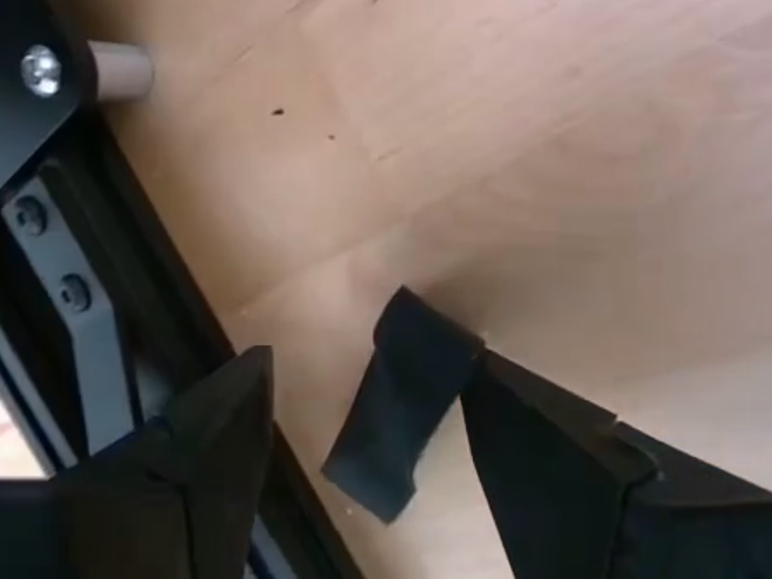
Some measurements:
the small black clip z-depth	11.1 centimeters.
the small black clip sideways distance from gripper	Right: 0.8 centimeters.
